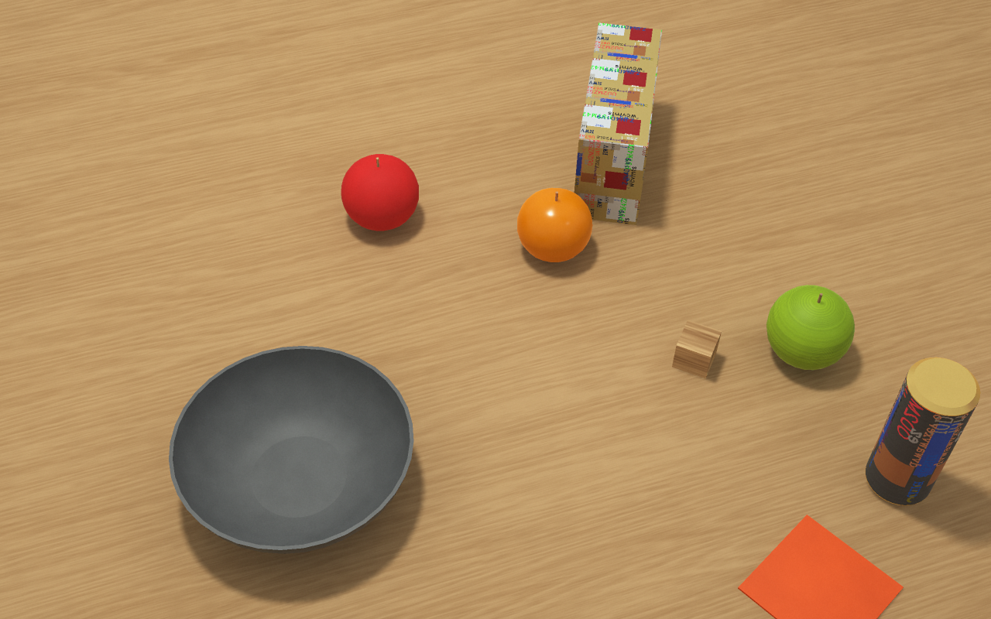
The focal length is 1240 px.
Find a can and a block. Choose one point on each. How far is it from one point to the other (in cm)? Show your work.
Can: pixel (921, 430), depth ≈ 91.7 cm
Block: pixel (696, 349), depth ≈ 105.7 cm
Offset in the image plane ≈ 15.4 cm
Depth offset = 105.7 − 91.7 = 14.0 cm
Distance = √(offset in the image plane² + depth offset²) = √(15.4² + 14.0²) = 20.8 cm
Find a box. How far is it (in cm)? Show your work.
Position in the image: (617, 121)
Edge pixels: (603, 221), (628, 26)
Apparent size = √((628 − 603)² + (221 − 26)²) = 197 px
Physical size ≈ 19.6 cm
Depth = focal length × physical size / apparent size = 1240 × 19.6 / 197 = 123.4 cm
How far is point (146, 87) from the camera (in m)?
1.310
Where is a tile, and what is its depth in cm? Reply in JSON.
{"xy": [818, 579], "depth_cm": 95.2}
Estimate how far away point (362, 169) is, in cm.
114.1
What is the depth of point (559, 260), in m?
1.136
